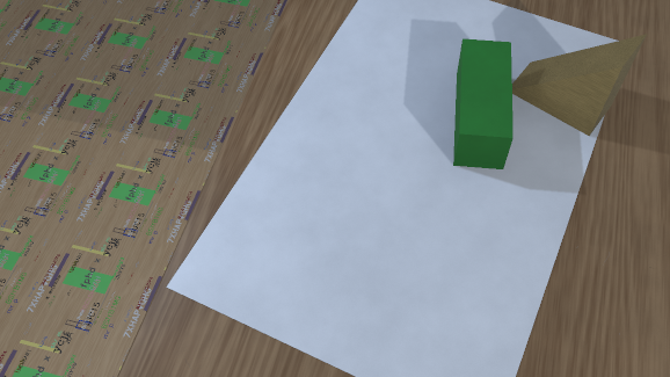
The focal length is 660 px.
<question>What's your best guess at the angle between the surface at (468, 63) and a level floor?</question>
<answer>0°.</answer>
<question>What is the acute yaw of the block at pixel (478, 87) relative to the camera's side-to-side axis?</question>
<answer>83°.</answer>
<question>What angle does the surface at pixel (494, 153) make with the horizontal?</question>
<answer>90°.</answer>
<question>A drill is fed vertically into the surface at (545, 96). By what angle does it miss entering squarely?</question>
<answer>90°.</answer>
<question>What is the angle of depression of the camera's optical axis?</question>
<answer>59°.</answer>
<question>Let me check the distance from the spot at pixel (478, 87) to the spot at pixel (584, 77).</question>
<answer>9cm.</answer>
